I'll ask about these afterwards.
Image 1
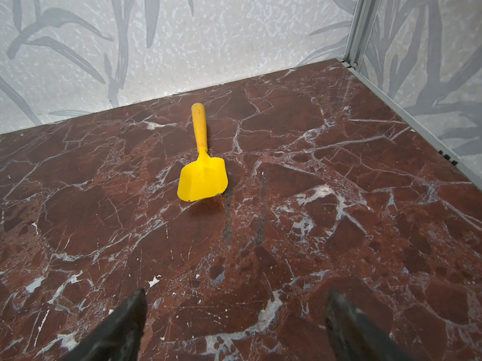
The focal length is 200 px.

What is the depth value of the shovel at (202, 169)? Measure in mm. 312 millimeters
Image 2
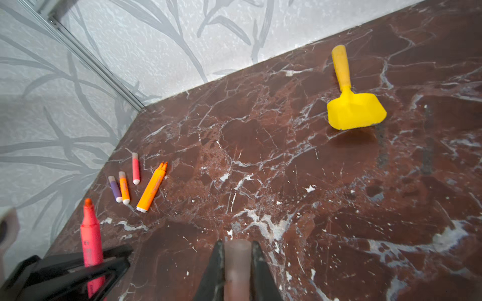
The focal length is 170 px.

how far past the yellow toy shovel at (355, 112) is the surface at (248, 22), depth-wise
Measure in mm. 211 millimeters
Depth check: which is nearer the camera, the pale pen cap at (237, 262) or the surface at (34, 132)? The pale pen cap at (237, 262)
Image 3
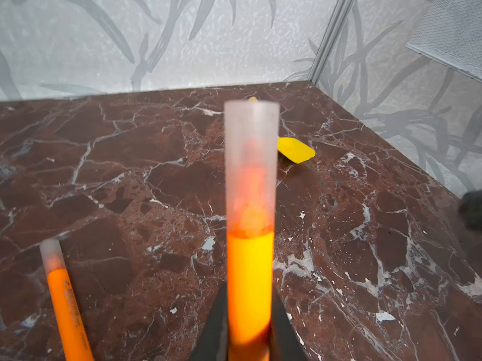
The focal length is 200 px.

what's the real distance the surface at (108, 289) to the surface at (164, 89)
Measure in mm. 431 millimeters
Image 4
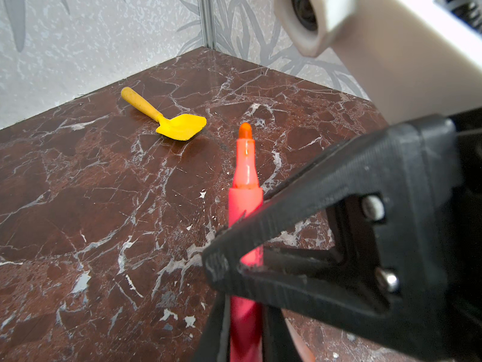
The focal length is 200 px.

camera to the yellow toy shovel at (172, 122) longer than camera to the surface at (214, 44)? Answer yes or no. No
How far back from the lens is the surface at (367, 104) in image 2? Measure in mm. 267 millimeters
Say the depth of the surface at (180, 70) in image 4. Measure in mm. 542 millimeters
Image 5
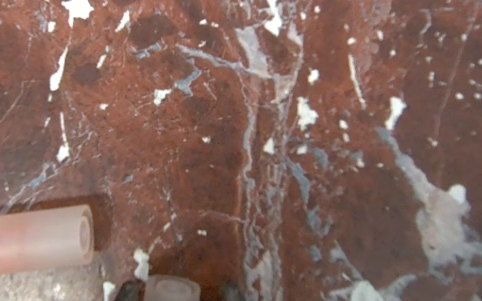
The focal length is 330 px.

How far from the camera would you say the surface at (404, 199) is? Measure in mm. 115 millimeters
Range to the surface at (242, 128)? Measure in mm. 107 millimeters
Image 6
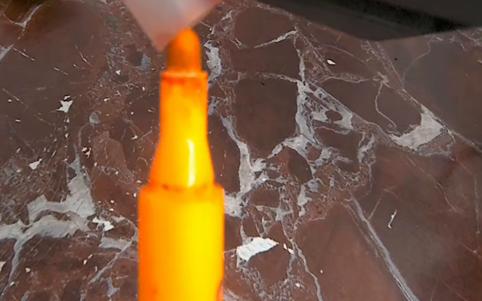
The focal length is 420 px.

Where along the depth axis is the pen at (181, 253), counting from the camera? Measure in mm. 67 millimeters
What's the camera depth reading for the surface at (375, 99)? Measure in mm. 383 millimeters
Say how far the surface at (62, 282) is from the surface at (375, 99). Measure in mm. 288 millimeters
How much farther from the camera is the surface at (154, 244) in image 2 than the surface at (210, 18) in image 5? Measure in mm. 217 millimeters
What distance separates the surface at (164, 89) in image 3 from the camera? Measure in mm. 509 millimeters
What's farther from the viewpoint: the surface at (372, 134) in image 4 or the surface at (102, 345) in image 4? The surface at (102, 345) in image 4
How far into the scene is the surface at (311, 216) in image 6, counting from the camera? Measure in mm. 292 millimeters
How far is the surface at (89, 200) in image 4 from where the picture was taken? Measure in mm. 286 millimeters
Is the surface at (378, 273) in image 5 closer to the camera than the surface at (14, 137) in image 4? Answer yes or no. Yes
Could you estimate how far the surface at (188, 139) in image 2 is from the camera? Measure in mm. 467 millimeters
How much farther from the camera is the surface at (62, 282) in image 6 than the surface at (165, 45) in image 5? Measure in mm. 116 millimeters
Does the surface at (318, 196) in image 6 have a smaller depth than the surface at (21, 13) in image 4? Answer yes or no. Yes
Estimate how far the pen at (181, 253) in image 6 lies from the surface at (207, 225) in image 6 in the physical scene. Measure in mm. 6 millimeters
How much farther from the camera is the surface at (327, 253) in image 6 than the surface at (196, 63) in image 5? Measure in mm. 175 millimeters
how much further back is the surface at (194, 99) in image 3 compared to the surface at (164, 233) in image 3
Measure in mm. 213 millimeters
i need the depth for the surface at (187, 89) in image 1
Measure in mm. 512 millimeters
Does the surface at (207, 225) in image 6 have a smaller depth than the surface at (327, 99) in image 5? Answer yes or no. Yes
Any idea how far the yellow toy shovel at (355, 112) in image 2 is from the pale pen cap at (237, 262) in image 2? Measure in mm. 286 millimeters
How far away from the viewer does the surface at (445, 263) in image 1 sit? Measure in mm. 214 millimeters
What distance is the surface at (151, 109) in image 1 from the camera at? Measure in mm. 451 millimeters
